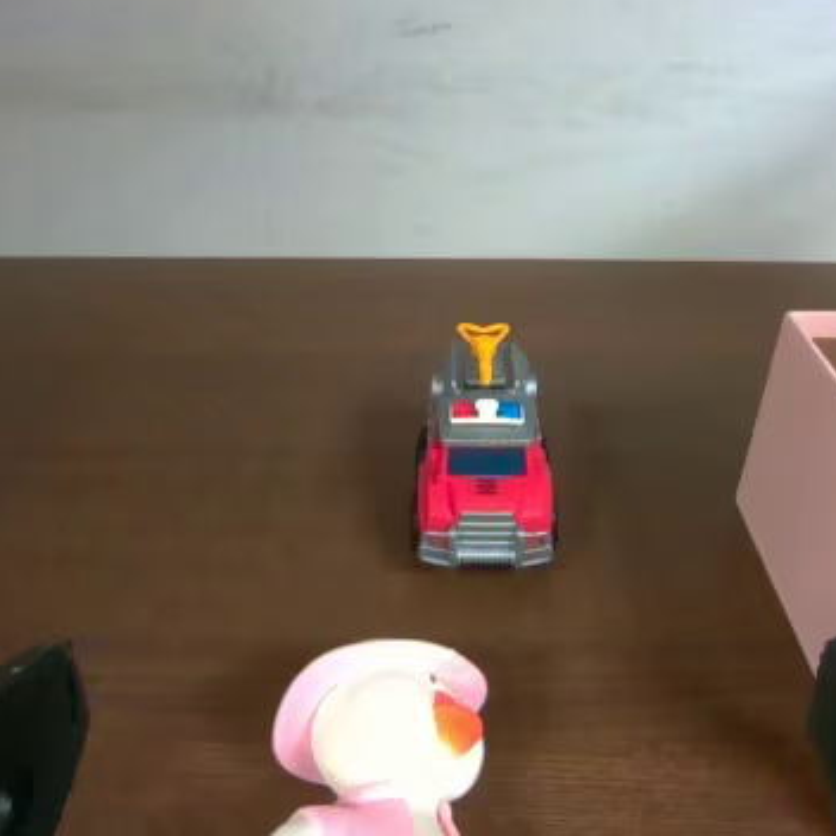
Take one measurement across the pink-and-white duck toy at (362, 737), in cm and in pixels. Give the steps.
Real span ≈ 6.7 cm
Edges: (274, 737), (480, 737)
Span in pixels = 480 - 274 = 206 px
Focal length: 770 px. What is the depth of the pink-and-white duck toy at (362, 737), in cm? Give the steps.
Depth = focal length × real span / span in pixels = 770 × 6.7 / 206 = 25.0 cm
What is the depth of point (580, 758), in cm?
26.8
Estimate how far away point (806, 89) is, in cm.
55.1
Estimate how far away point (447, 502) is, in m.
0.33
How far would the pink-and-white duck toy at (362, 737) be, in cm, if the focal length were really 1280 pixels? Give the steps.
Depth = focal length × real span / span in pixels = 1280 × 6.7 / 206 = 41.6 cm
